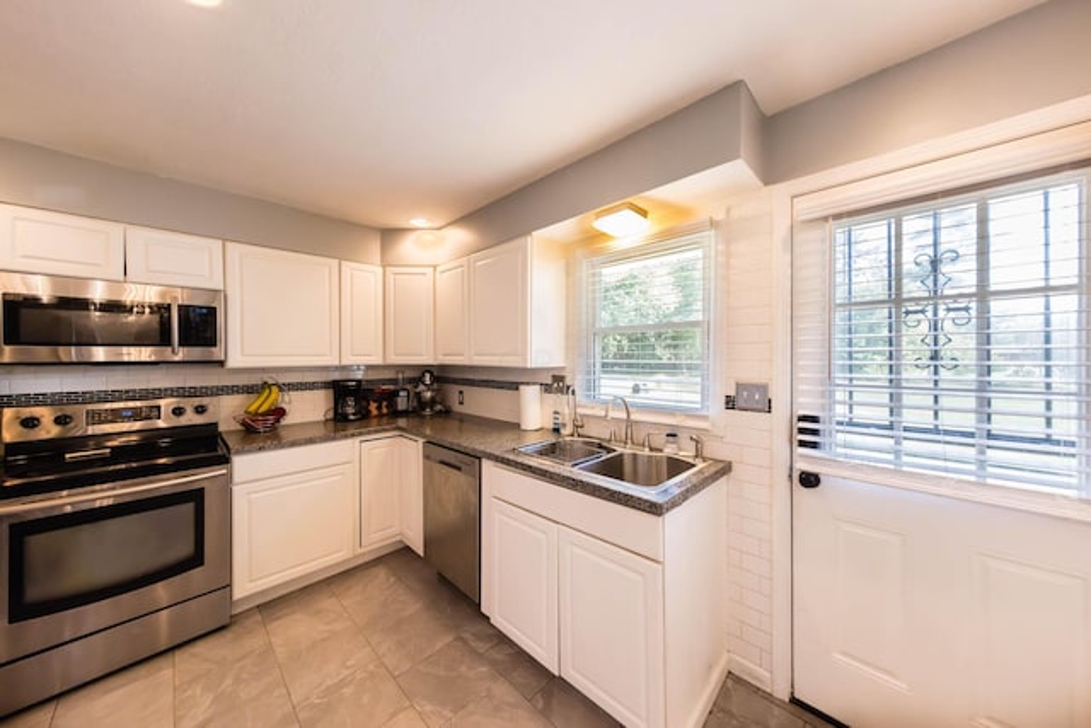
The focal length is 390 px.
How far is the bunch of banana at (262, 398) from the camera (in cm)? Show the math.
Edge pixels: (275, 382), (251, 415)
True size ≈ 26.3 cm
Size in pixels = √((275 − 251)² + (415 − 382)²) = 41 px
Depth = focal length × true size ÷ size in pixels = 390 × 26.3 ÷ 41 = 250.2 cm
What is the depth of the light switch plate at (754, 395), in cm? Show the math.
Edge pixels: (734, 398), (770, 398)
True size ≈ 15.7 cm
Size in pixels = 770 − 734 = 36 px
Depth = focal length × true size ÷ size in pixels = 390 × 15.7 ÷ 36 = 170.1 cm
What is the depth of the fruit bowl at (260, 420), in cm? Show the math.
Edge pixels: (239, 423), (286, 414)
True size ≈ 31.2 cm
Size in pixels = √((286 − 239)² + (423 − 414)²) = 48 px
Depth = focal length × true size ÷ size in pixels = 390 × 31.2 ÷ 48 = 253.5 cm
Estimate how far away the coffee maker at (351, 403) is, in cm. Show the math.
Edge pixels: (349, 379), (349, 421)
True size ≈ 31.5 cm
Size in pixels = 421 − 379 = 42 px
Depth = focal length × true size ÷ size in pixels = 390 × 31.5 ÷ 42 = 292.5 cm
